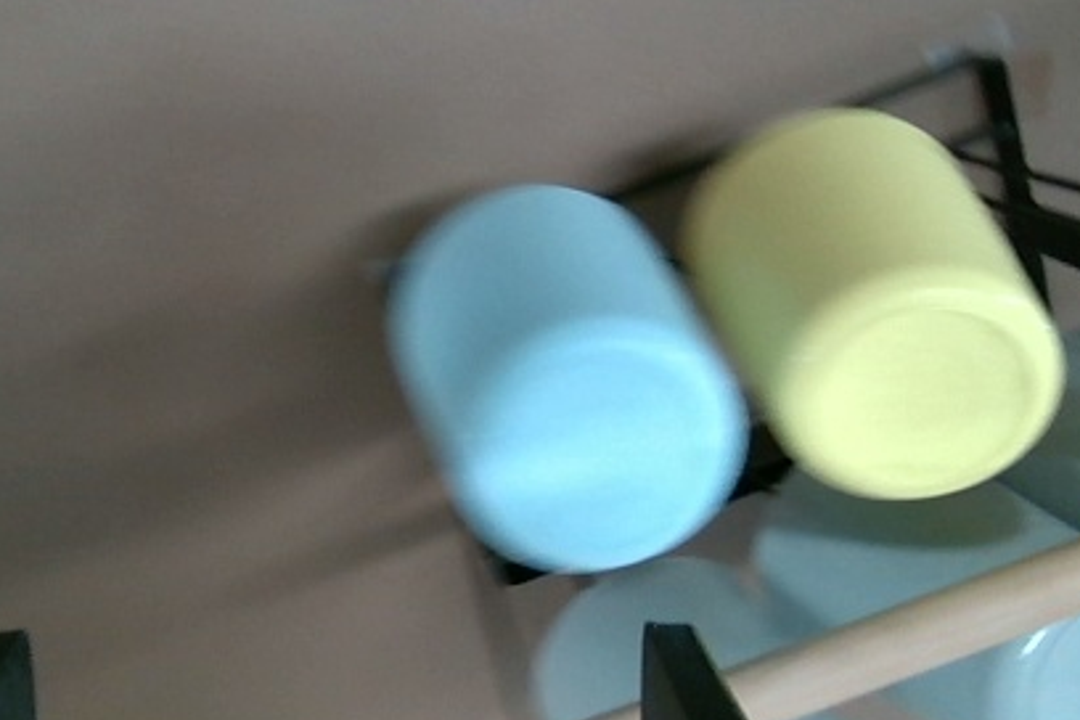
How far is the rack at 996,128 away from the light blue cup at 565,379? A rough figure will do.
24 cm.

Report the longest visible dimension of the yellow cup at 874,300. A rough figure will do.
10 cm.

The light blue cup at 565,379 width? A rough figure will do.
7 cm.

Give your best guess for how wide the yellow cup at 874,300 is. A rough figure will do.
6 cm.

Work out how far the yellow cup at 874,300 is from the camera's viewpoint. A rough figure will do.
20 cm.

